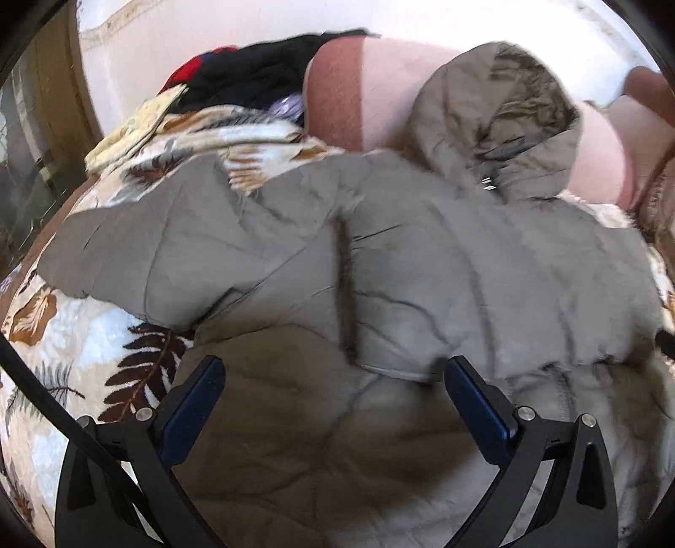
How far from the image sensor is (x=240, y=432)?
103 millimetres

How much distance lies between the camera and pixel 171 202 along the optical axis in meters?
0.159

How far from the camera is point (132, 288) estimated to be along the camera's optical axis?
12.7cm

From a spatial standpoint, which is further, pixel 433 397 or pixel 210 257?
pixel 210 257

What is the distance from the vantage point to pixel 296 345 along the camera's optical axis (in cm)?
13.1

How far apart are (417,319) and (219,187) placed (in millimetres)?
168

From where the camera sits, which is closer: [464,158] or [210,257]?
[210,257]

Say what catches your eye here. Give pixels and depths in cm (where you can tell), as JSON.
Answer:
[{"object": "large olive-grey quilted hooded jacket", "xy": [422, 270], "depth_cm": 11.9}, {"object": "leaf-patterned blanket", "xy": [85, 346]}, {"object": "chest", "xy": [302, 299], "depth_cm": 15.2}, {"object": "pink bolster", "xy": [371, 84], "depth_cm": 31.6}]

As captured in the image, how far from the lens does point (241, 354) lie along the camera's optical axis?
0.128 m

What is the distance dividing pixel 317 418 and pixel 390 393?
3.8 centimetres

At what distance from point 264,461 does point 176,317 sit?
3.76 inches

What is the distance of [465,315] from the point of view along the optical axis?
11.2 centimetres

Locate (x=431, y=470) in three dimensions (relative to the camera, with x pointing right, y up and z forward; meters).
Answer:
(0.045, -0.088, 0.092)

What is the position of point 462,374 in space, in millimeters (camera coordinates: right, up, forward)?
(50, -36, 89)

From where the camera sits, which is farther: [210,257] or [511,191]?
[511,191]

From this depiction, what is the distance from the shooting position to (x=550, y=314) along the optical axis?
0.399 ft

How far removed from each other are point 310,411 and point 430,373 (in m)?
0.060

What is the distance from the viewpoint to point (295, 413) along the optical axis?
0.111 meters
